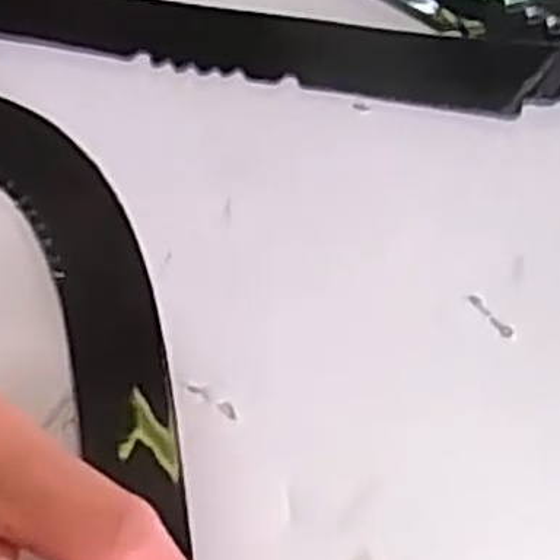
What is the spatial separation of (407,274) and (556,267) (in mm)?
31

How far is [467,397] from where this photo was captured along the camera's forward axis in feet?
0.635

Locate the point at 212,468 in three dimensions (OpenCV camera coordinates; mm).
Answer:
(-13, 36, 194)

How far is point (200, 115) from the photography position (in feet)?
0.736

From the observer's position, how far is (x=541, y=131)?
0.212 m

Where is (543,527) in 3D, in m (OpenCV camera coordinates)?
(0.049, 0.046, 0.184)

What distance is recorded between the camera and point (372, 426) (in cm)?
19.4

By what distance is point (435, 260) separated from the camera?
0.205 m

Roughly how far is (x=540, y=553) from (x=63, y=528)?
0.284ft

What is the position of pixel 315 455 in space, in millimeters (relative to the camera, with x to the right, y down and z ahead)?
(7, 34, 192)

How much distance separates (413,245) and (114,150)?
0.070 m

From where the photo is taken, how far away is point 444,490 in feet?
0.615

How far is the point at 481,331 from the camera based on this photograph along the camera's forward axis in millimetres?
198

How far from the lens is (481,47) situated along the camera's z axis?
220 mm

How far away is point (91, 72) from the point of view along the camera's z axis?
23.2cm

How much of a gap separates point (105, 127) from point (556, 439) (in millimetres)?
119

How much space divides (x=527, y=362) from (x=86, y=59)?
122 millimetres
